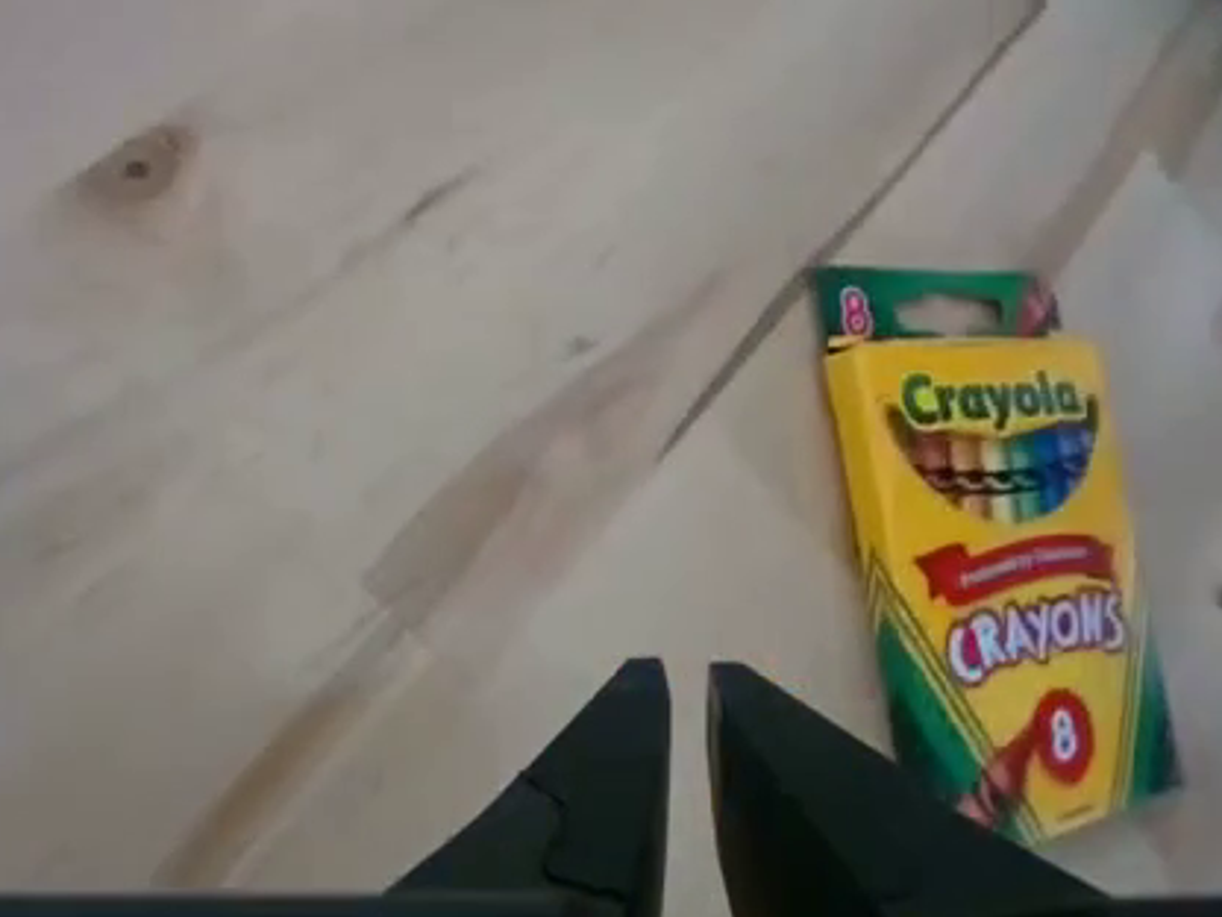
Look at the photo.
So how long's the yellow-and-green crayon box at column 976, row 418 (inches)? Just the number.
4.4
Depth estimate for the yellow-and-green crayon box at column 976, row 418, please. Use inches. Just the number.
7.2
